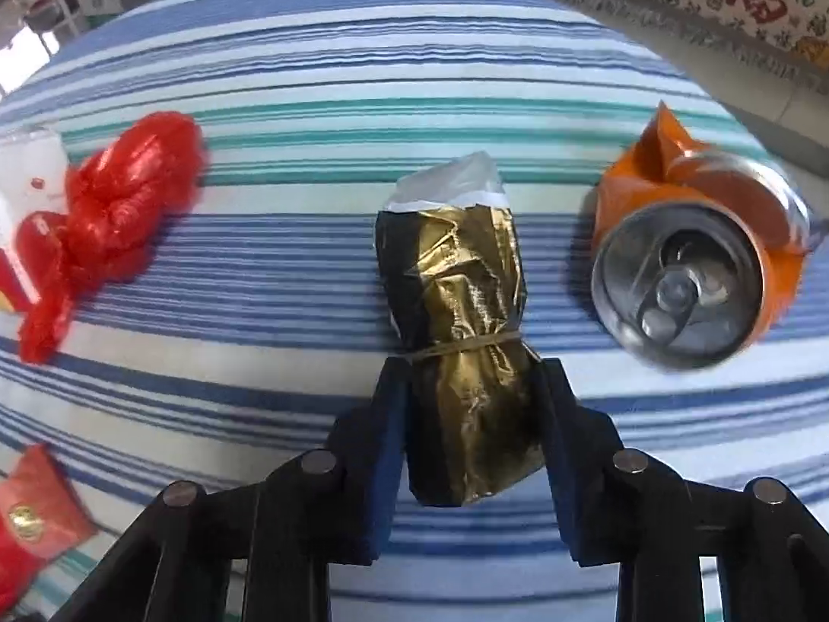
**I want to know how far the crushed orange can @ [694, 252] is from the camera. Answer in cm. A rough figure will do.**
11 centimetres

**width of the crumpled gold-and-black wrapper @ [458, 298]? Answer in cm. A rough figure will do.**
3 centimetres

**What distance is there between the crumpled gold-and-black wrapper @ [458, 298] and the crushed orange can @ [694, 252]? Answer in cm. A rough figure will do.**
6 centimetres

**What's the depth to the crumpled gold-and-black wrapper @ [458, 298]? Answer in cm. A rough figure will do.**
10 centimetres

